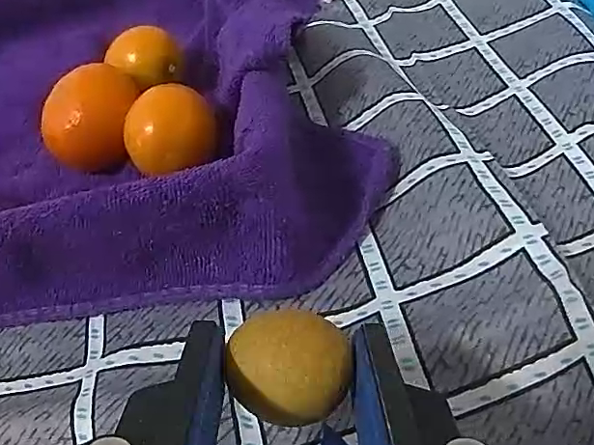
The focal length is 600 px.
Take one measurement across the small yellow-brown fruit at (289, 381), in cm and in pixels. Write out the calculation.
Actual size ≈ 2.4 cm
Opposite edges: (289, 307), (289, 427)
Apparent size = 427 - 307 = 120 px
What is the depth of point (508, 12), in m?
0.249
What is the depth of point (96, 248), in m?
0.159
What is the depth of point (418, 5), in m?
0.274
